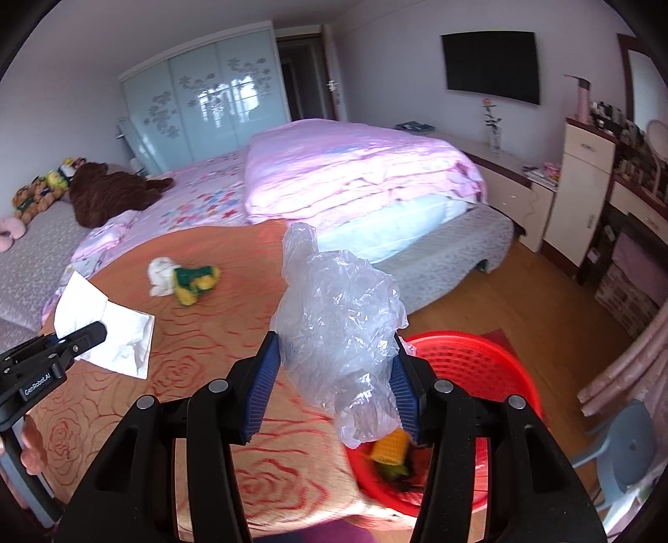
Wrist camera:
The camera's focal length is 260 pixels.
From the camera's viewpoint, the farther of the red basket located at 468,364 and the crinkly plastic bag located at 338,318 is the red basket.
The camera is separated from point 433,104 by 1.896 m.
The extra depth of point 347,72 over point 506,434 is 2.934 m.
Looking at point 150,210 and point 324,59, the one further back is point 324,59.
In this image, the depth of point 217,187 is roughly 1.152 m.
